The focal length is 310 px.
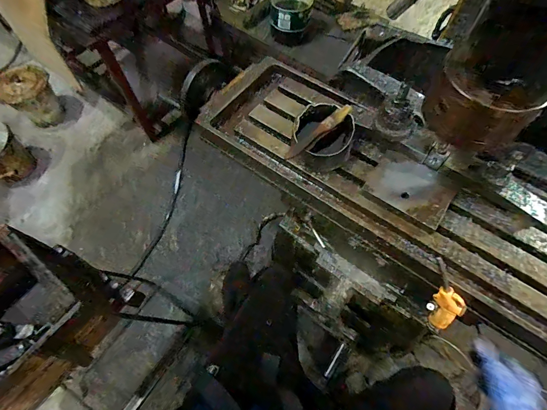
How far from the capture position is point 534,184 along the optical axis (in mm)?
530

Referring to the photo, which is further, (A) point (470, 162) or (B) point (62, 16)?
(B) point (62, 16)

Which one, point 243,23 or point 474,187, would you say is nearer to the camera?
point 474,187

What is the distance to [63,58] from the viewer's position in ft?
5.27

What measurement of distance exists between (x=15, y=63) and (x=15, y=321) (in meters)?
1.85

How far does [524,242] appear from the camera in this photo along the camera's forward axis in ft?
1.58

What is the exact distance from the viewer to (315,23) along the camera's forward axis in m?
1.32

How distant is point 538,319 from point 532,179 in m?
0.24

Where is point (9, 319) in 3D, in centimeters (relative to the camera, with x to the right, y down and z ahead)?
(-47.6, 20.7, 55.1)

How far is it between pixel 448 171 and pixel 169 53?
155.3cm

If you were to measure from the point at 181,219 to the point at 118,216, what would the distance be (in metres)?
0.35

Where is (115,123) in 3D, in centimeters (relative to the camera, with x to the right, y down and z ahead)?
(-89.9, -46.4, 173.8)

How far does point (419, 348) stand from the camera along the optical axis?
105.3 cm

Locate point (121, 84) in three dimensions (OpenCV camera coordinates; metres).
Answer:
(-0.789, -0.624, 1.585)

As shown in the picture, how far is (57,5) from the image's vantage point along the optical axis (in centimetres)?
104.7

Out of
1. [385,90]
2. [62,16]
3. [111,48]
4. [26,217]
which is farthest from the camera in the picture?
[26,217]

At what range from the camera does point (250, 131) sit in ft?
1.98

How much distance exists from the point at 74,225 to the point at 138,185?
348 mm

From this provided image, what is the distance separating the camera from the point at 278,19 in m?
1.27

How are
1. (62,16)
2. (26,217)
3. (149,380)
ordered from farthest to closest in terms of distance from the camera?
(26,217), (62,16), (149,380)

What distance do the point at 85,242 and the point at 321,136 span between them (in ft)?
4.62

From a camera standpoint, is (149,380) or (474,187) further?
(149,380)

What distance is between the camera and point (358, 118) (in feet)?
1.82
